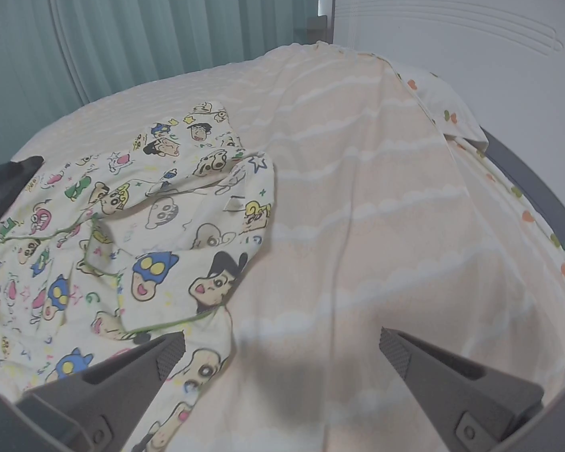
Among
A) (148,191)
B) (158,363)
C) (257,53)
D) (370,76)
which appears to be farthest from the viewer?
(257,53)

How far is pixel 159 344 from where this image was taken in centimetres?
6.9

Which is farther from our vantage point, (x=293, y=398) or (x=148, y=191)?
(x=148, y=191)

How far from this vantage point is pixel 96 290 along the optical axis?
14.6 cm

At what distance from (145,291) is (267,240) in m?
0.112

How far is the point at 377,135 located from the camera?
247 mm

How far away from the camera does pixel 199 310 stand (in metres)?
0.138

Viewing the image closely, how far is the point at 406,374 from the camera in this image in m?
0.066

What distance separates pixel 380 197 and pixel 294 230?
0.097 m

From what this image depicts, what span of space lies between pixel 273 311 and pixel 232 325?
0.104 feet

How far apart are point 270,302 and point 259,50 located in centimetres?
166.0

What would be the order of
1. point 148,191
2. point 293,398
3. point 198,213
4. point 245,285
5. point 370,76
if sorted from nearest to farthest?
point 293,398 → point 245,285 → point 198,213 → point 148,191 → point 370,76

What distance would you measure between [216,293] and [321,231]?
103mm

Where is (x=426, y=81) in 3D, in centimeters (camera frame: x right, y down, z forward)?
(28.3, -28.3, 30.6)

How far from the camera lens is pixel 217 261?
150 millimetres

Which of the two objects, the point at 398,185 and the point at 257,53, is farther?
the point at 257,53

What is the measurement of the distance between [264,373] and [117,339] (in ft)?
0.392

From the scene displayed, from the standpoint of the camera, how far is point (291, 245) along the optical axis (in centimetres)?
18.0

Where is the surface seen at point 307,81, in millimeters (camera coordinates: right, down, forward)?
(45, -254, 323)

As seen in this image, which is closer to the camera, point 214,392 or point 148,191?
point 214,392

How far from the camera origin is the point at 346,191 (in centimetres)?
20.9

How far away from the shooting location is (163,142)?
11.16 inches

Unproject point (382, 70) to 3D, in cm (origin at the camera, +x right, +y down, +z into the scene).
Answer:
(17.5, -27.1, 28.9)
